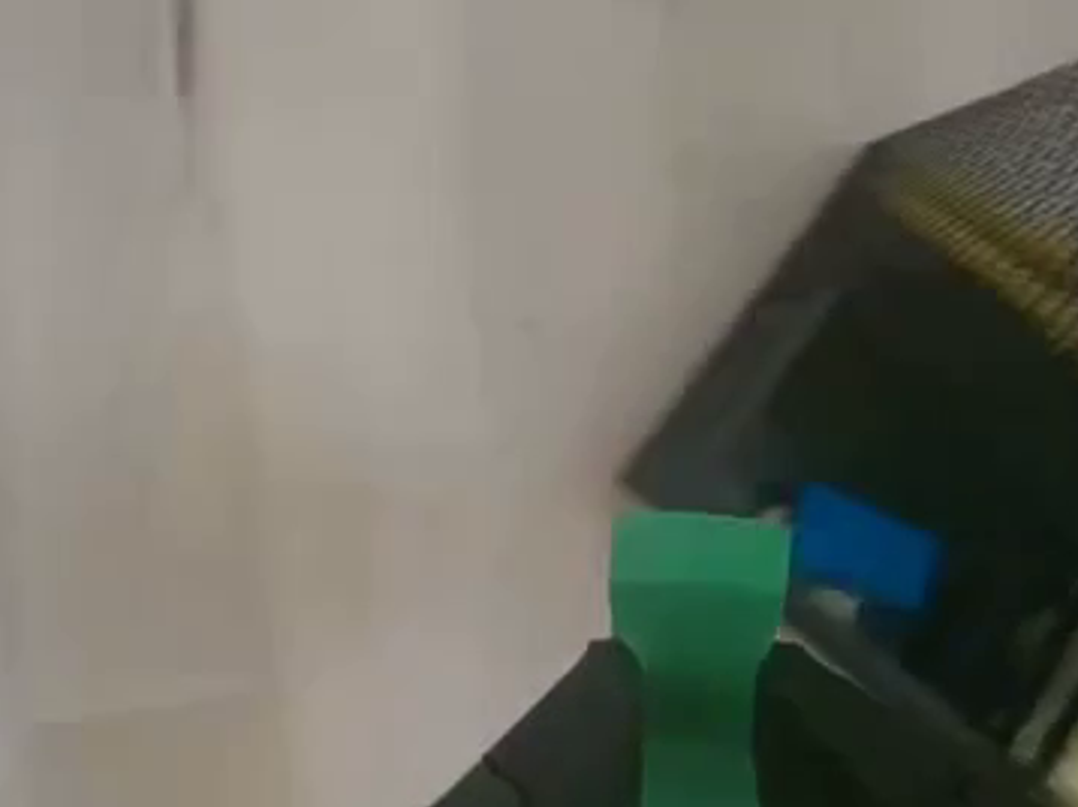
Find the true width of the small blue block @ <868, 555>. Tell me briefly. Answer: Probably around 20mm.
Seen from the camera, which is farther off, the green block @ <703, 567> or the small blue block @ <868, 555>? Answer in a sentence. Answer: The small blue block is deeper.
